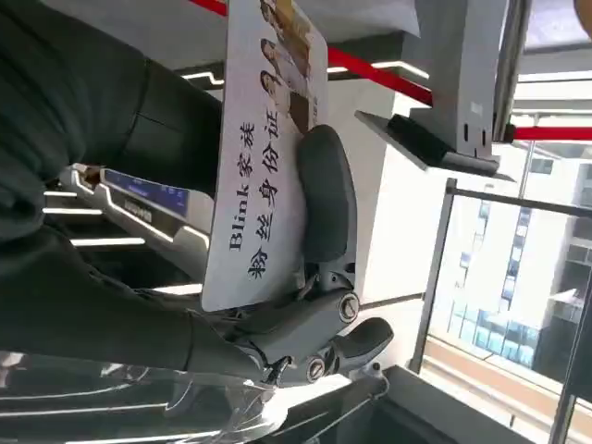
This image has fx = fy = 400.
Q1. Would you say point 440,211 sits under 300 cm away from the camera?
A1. no

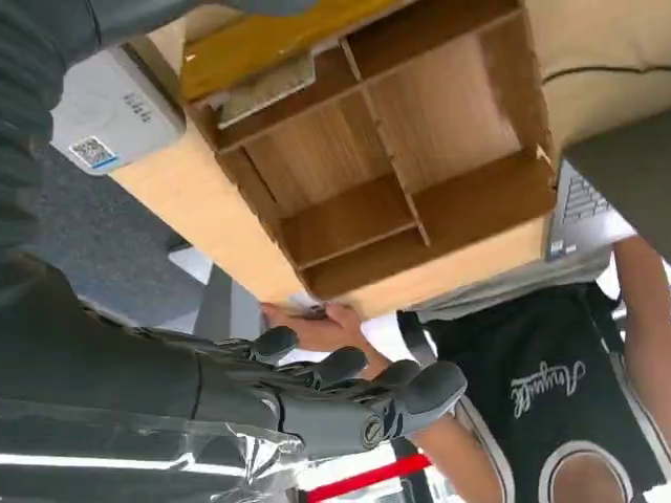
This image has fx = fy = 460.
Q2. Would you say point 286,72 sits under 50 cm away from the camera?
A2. yes

